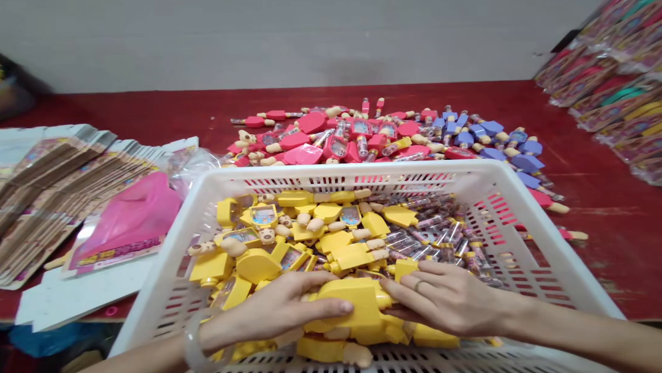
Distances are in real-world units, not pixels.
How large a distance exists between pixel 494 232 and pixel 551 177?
16.15 inches

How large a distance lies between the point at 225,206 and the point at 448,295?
41.1cm

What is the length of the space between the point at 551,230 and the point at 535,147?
530mm

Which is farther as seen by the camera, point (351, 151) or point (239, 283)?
point (351, 151)

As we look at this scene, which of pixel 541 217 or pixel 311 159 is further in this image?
pixel 311 159

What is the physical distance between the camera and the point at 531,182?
21.24 inches

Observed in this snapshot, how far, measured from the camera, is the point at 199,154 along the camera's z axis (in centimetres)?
64.6

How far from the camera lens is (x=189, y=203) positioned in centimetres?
33.9

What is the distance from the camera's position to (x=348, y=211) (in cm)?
47.5

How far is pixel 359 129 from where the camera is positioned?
0.49 metres

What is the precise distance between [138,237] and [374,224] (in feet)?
1.90

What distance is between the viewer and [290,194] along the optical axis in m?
0.44

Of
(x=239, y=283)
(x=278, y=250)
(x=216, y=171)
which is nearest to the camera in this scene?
(x=239, y=283)

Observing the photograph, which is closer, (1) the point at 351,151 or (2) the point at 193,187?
(2) the point at 193,187

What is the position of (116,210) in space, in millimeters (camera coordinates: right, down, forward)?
(-590, 89, 537)

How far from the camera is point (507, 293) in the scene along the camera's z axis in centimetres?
18.7

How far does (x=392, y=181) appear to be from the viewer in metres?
0.43

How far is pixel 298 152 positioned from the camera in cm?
45.1

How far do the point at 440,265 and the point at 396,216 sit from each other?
253mm

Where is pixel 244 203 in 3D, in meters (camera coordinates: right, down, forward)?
(-0.205, 0.053, 0.459)

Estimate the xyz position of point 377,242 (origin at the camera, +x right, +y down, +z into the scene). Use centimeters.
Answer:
(9.8, 15.4, 39.0)

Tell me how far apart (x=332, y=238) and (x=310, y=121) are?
1.228ft

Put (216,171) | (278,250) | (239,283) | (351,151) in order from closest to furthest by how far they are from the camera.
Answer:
(239,283), (278,250), (216,171), (351,151)
